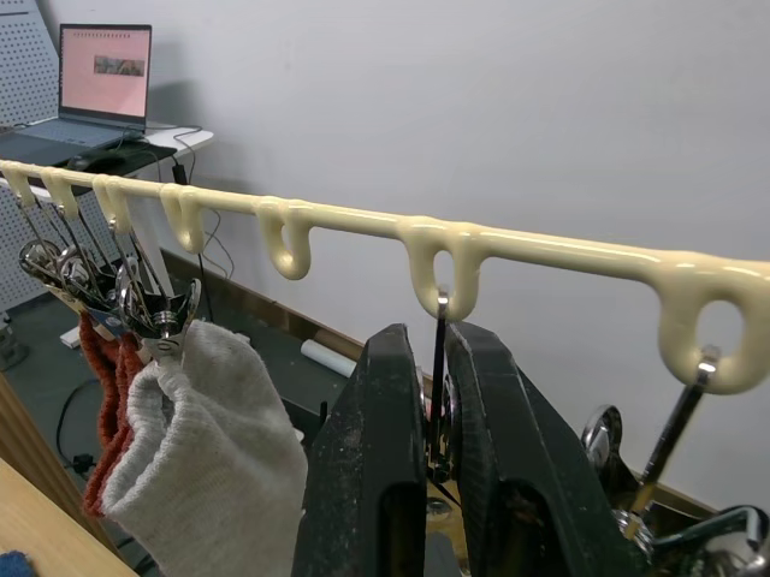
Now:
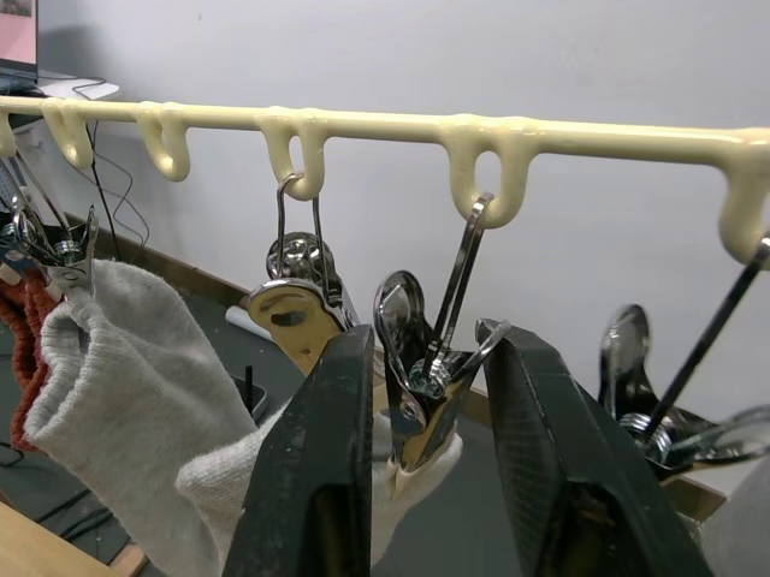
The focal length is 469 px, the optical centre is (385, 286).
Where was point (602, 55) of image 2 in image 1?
[704, 86]
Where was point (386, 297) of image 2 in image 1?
moved
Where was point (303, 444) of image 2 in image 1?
on the gripper
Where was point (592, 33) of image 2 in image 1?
[693, 63]
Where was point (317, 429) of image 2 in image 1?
on the gripper
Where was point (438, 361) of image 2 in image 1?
moved
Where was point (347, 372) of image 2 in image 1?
on the gripper
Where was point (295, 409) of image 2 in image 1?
on the gripper
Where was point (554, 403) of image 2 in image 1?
on the gripper
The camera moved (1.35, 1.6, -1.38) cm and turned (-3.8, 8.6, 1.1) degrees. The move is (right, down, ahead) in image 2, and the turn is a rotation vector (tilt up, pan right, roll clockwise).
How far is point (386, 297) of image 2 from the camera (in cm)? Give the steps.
Match in image 1: it moved, so can't triangulate
Depth by eye ≈ 9.8 cm
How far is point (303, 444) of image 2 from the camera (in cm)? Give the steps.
Match in image 1: it moves with the camera, so can't triangulate
Depth by eye ≈ 6.5 cm
